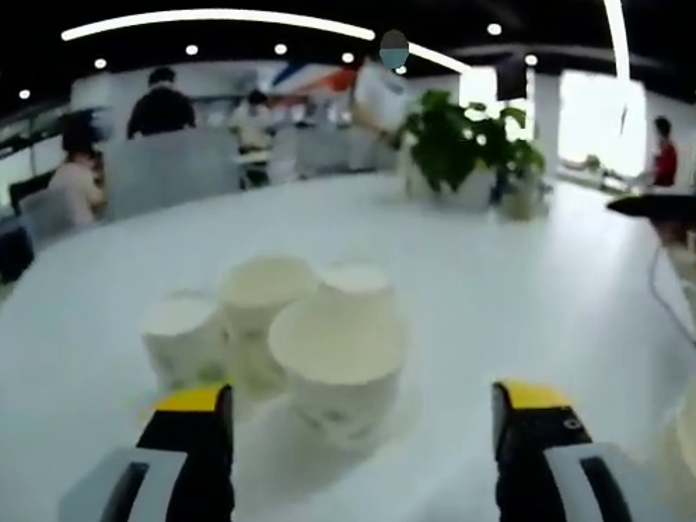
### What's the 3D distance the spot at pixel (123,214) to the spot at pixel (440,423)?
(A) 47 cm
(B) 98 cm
B

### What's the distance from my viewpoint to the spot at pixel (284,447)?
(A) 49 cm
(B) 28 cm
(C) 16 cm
C

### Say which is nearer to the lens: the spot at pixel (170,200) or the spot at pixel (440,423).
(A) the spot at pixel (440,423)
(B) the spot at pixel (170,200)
A

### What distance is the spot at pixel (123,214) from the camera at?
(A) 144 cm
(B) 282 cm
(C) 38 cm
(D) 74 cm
D

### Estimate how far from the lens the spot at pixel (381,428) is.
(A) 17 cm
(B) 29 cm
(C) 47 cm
A

